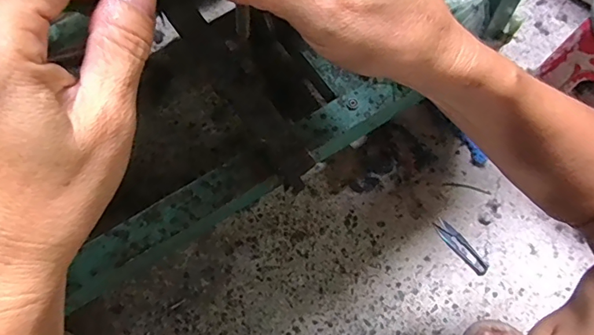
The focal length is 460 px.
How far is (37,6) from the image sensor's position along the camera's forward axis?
5.37 inches

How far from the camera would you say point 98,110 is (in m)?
0.152

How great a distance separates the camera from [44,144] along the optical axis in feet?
0.459

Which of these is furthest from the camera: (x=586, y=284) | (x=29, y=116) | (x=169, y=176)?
(x=169, y=176)

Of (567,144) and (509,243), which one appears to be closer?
(567,144)

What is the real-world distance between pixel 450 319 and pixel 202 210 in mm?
385

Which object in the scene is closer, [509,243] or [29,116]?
[29,116]

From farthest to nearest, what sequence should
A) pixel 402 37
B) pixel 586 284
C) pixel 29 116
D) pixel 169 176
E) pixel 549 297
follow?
pixel 169 176
pixel 549 297
pixel 586 284
pixel 402 37
pixel 29 116

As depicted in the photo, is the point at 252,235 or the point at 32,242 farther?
the point at 252,235

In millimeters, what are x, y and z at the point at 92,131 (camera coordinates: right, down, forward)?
(-68, -12, 151)

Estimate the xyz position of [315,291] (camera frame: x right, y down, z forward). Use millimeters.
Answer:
(28, 185, 679)

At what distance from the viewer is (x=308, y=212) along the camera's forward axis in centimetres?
72.4

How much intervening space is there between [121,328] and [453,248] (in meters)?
0.508

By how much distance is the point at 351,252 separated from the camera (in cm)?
69.7

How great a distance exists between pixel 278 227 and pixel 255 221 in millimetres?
39

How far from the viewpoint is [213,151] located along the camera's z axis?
0.760 m

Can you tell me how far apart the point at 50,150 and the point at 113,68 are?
35 mm

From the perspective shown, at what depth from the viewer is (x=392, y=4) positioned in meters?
0.173

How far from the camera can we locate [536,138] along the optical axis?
0.831 ft

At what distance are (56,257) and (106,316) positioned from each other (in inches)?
22.84

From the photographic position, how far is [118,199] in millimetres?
742

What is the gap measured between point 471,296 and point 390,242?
137 millimetres

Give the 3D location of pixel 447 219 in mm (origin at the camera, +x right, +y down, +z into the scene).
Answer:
(234, 81, 710)
